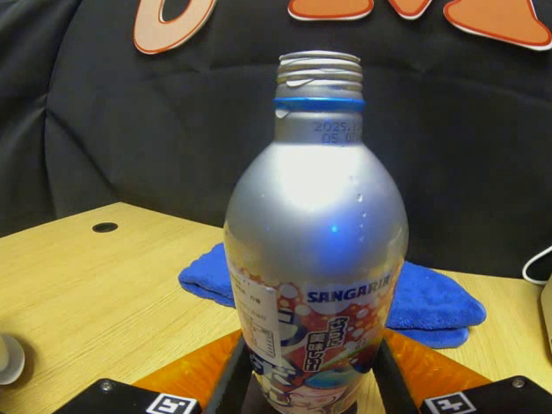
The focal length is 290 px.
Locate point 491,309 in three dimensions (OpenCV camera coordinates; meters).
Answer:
(0.271, 0.151, 0.262)

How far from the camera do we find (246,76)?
1.248 feet

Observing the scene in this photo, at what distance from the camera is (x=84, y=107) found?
1.834 feet

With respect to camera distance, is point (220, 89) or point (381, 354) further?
point (220, 89)

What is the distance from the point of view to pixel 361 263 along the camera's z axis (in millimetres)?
73

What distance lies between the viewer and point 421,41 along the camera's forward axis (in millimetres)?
257

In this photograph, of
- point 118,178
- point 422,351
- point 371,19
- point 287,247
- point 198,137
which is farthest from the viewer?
point 118,178

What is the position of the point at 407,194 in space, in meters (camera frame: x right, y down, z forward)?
(0.174, -0.019, 0.349)

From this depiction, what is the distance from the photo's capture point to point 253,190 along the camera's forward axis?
8.2 centimetres

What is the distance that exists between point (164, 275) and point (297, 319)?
30.8cm

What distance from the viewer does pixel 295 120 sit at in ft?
0.26

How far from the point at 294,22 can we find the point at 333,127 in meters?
0.35

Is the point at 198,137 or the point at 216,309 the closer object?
the point at 216,309

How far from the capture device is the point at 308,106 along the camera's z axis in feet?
0.25

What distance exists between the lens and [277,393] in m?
0.11

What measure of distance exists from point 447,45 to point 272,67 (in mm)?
240

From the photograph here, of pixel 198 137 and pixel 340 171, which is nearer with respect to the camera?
pixel 340 171

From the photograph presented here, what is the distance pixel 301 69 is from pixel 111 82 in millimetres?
634

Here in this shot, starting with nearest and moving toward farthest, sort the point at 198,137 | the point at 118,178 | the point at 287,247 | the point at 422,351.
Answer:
the point at 287,247, the point at 422,351, the point at 198,137, the point at 118,178

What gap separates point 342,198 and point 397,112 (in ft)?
0.99

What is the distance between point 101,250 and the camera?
39.7 cm

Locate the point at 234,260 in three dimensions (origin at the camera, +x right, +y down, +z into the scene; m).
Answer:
(-0.013, 0.019, 0.088)

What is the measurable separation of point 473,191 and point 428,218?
0.08 m
